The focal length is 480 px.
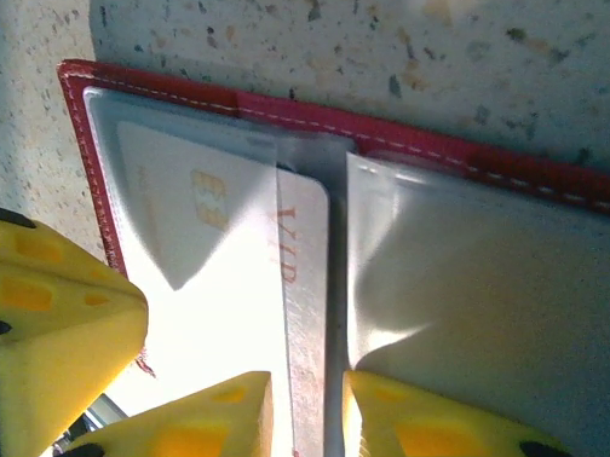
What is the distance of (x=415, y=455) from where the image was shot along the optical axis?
0.072 metres

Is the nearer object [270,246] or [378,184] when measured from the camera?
[378,184]

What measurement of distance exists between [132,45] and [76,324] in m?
0.060

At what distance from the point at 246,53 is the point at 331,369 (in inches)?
2.43

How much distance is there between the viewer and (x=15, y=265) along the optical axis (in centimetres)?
10.1

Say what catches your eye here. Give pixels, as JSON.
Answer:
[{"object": "clear sleeves", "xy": [493, 288]}]

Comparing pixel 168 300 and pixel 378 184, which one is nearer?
pixel 378 184

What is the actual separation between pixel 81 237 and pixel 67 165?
30 mm

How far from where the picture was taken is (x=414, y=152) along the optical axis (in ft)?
0.216

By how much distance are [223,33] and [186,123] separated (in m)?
0.018

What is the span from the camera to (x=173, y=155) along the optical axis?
0.318 feet

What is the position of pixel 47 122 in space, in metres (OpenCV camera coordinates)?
(-0.080, -0.033, 0.146)

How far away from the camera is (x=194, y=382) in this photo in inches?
5.62

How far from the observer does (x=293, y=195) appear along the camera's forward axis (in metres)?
0.079

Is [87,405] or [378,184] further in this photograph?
[87,405]

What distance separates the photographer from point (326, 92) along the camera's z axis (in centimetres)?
7.5

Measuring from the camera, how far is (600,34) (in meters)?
0.049

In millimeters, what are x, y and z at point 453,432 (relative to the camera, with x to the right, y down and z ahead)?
(22, 30, 70)
